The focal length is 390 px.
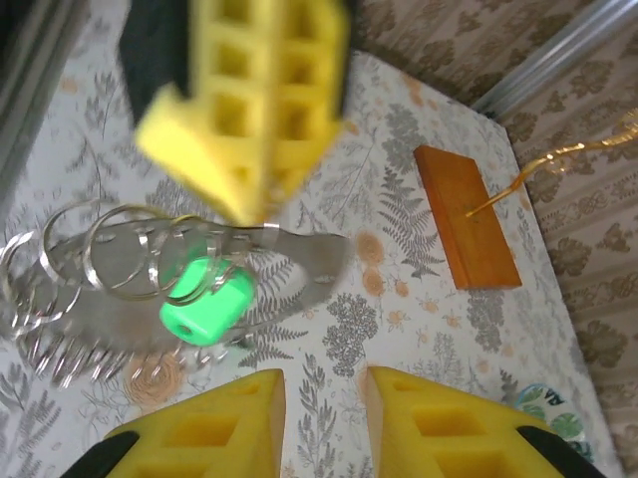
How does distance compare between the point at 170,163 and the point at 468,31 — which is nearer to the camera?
the point at 170,163

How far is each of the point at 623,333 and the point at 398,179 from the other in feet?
1.28

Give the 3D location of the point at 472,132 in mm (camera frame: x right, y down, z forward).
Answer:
(269, -189, 693)

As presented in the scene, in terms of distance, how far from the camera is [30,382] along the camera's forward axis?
9.31 inches

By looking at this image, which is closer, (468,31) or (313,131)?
(313,131)

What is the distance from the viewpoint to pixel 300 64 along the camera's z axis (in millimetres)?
100

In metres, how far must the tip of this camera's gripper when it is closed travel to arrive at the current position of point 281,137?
0.06

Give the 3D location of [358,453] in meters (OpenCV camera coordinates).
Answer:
(0.031, 0.182, 0.326)

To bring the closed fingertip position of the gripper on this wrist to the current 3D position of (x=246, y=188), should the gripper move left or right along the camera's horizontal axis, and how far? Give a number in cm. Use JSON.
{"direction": "left", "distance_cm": 2.0}

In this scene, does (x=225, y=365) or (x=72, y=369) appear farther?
(x=225, y=365)

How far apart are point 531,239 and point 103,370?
630mm

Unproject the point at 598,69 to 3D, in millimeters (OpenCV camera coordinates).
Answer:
(473, -290, 657)

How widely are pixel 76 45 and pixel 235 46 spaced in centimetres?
36.4

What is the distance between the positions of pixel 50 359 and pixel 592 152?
76.6 centimetres

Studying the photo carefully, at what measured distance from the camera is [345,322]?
37.7cm

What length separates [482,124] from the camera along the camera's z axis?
733 mm

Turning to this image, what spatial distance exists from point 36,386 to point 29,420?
0.02 m

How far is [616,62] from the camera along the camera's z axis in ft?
2.08

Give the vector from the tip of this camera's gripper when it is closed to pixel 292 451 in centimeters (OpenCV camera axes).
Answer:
(-2.4, 12.9, 20.6)

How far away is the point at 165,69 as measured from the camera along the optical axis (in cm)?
8.1

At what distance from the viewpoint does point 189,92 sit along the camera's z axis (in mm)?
83

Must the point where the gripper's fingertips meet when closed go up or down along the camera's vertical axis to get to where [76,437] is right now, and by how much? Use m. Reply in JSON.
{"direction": "down", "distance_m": 0.087}

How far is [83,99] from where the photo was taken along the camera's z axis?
13.18 inches

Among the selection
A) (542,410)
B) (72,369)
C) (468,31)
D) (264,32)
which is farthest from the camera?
(468,31)

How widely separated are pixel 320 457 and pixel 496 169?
0.57 metres

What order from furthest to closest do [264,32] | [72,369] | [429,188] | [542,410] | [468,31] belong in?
[468,31] > [429,188] > [542,410] > [72,369] > [264,32]

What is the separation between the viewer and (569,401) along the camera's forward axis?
50.6 centimetres
